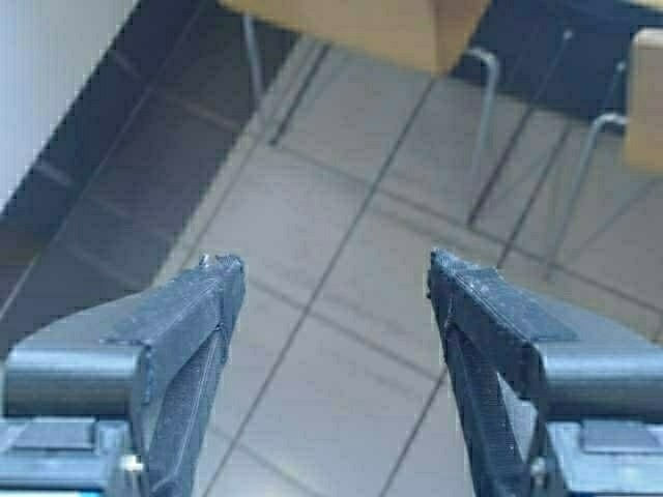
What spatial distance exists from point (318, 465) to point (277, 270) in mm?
382

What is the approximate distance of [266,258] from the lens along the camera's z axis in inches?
53.10

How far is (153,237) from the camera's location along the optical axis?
140.4 cm

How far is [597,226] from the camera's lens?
124.2cm

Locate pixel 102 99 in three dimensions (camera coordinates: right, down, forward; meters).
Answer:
(-0.544, -0.279, 1.399)

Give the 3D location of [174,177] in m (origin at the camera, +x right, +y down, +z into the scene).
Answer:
(-0.400, -0.118, 1.435)

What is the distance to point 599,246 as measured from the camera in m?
1.229

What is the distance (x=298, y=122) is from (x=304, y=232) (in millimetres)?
246

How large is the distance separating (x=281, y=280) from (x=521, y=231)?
0.479 meters

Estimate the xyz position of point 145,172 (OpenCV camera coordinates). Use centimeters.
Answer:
(-46.9, -13.0, 145.2)

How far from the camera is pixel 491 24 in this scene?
139.1cm

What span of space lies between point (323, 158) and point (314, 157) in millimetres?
20

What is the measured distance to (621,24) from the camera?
4.137ft

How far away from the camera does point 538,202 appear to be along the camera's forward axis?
1.279m

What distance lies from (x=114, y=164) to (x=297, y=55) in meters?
0.475

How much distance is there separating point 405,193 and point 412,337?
288mm

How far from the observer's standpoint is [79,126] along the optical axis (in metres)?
1.381

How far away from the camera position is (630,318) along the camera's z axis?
1187 millimetres
